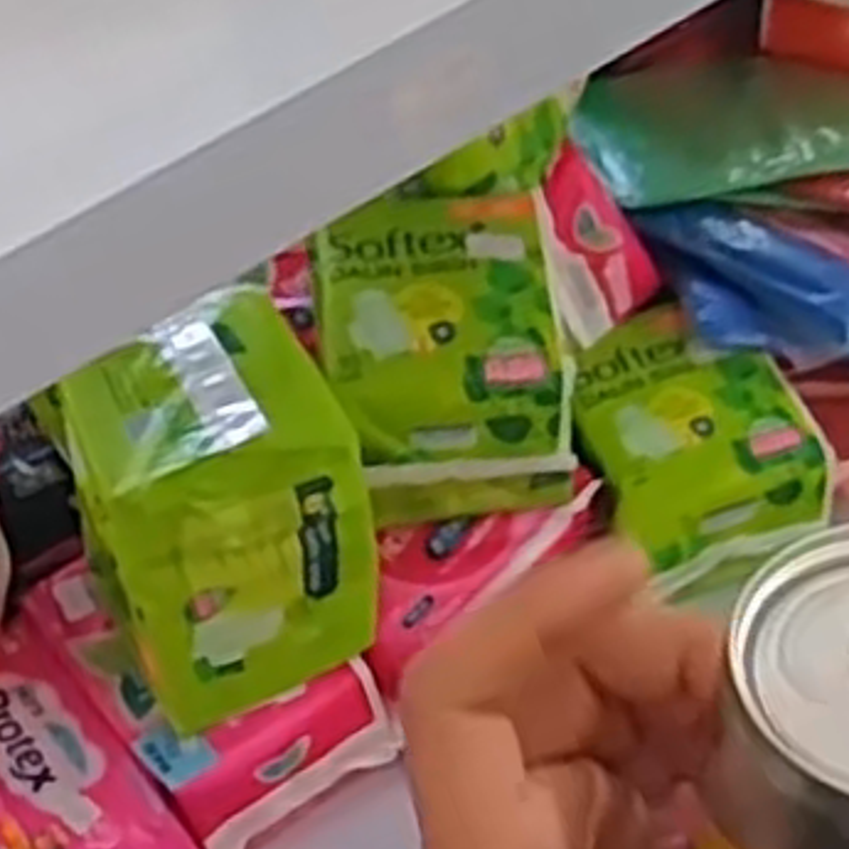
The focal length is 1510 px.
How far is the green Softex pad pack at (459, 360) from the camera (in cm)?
58.6
